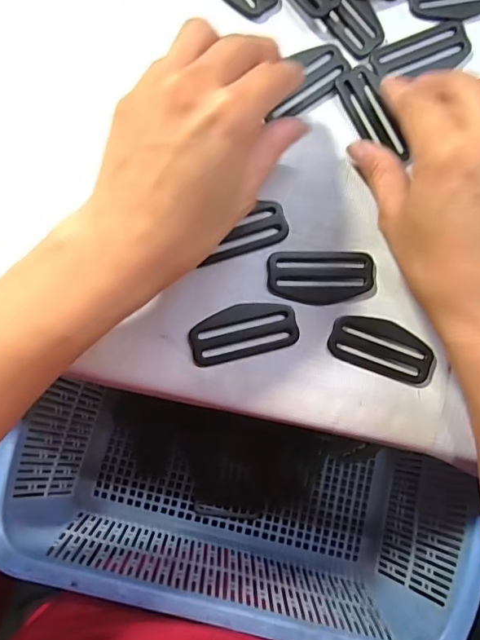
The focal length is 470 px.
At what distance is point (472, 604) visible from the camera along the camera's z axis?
1.084 feet

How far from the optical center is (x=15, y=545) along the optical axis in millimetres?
321

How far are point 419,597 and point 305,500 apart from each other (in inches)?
4.61

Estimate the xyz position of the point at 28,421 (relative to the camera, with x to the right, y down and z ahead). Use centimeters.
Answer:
(-15.2, 7.3, 34.1)

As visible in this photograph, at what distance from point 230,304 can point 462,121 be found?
5.56 inches

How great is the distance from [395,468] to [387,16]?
35.6cm

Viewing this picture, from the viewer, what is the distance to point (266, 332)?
0.865ft

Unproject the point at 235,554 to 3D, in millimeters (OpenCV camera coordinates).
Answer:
(-4, 200, 400)

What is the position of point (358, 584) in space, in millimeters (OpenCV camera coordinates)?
(103, 229, 405)

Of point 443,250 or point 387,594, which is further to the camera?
point 387,594

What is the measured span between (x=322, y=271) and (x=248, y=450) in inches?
9.05

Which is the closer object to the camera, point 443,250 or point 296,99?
point 443,250

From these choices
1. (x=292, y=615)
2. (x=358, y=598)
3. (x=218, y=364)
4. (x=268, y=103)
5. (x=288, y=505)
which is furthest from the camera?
(x=288, y=505)

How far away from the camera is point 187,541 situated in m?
0.407

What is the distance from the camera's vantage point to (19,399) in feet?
0.699

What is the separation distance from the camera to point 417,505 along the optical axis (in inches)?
15.50

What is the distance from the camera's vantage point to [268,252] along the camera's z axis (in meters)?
0.266

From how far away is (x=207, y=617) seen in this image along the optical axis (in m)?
0.316

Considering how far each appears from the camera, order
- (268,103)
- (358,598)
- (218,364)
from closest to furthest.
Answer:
(268,103), (218,364), (358,598)

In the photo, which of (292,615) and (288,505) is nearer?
(292,615)

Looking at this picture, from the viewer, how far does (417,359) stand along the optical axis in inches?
10.45

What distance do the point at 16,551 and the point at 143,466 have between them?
0.127m

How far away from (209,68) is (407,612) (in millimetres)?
394
